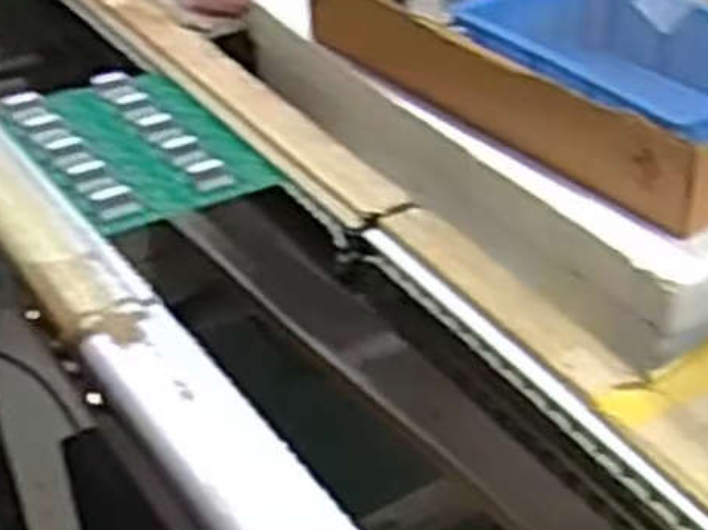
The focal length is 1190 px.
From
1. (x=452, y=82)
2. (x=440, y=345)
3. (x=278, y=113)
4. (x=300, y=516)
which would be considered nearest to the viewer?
(x=300, y=516)

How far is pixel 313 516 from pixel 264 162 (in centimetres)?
32.1

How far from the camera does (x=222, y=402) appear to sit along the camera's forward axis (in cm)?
58.4

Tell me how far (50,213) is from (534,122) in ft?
0.95

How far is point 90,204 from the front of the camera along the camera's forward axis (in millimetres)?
746

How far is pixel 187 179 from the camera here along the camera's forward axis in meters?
0.78

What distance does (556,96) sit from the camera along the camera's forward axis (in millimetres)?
694

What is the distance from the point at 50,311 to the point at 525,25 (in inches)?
13.77

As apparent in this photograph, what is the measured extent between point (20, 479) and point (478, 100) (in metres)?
0.52

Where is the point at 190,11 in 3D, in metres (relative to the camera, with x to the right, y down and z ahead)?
(-0.127, -0.200, 0.969)

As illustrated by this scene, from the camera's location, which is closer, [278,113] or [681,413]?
[681,413]

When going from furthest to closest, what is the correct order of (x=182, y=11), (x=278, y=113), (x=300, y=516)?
1. (x=182, y=11)
2. (x=278, y=113)
3. (x=300, y=516)

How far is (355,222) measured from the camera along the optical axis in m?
0.73

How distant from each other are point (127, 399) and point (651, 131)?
304mm

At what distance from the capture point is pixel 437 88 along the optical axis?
77.0cm

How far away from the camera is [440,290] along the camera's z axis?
666mm

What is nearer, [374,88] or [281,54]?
[374,88]

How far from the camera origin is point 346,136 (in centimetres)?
87.4

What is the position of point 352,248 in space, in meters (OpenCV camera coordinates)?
(0.000, -0.010, 0.728)

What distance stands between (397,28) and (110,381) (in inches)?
12.25

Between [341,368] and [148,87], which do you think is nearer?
[341,368]

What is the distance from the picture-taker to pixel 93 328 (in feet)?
2.07

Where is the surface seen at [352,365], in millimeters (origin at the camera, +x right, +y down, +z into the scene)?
(-1, 65, 764)
